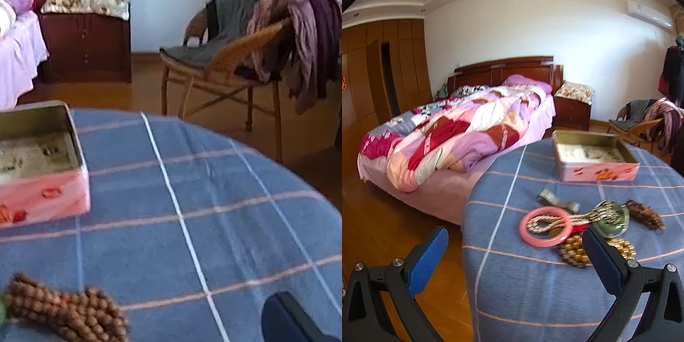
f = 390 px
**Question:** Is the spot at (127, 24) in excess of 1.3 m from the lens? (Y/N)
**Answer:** Y

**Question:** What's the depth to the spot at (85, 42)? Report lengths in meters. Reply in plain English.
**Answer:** The spot at (85, 42) sits 2.12 m from the camera.

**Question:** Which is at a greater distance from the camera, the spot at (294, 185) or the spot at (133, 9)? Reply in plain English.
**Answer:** Comparing the spot at (294, 185) with the spot at (133, 9), the object at greater depth is the spot at (133, 9).

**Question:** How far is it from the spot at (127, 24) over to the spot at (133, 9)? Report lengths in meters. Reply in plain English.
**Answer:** From the spot at (127, 24) to the spot at (133, 9) it is 0.39 m.

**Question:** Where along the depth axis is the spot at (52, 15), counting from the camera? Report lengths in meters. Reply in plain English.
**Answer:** The spot at (52, 15) lies at roughly 2.01 m from the camera.

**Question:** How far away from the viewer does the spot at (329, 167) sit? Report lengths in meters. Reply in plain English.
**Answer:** By my estimate, the spot at (329, 167) is 1.59 m from the camera.

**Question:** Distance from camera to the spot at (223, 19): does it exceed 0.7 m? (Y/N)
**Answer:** Y

